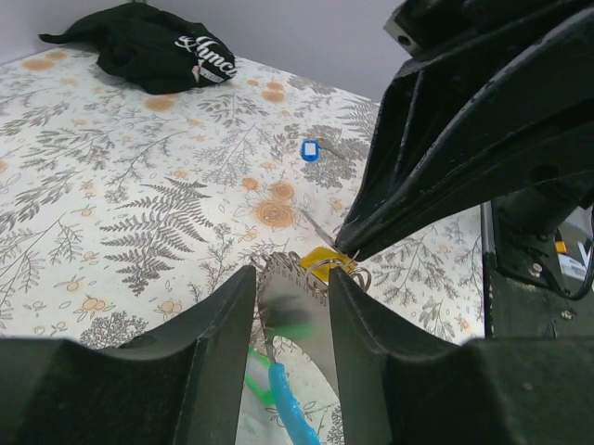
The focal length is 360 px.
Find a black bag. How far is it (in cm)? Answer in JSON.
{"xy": [139, 51], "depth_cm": 50.8}
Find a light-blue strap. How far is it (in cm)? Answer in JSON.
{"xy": [283, 403], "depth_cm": 23.0}
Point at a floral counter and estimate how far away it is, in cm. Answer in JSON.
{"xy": [110, 185], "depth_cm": 38.2}
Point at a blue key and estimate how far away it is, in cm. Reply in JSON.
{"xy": [310, 150], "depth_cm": 49.3}
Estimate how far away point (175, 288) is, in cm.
30.9
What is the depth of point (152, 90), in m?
0.529
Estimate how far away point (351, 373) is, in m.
0.091
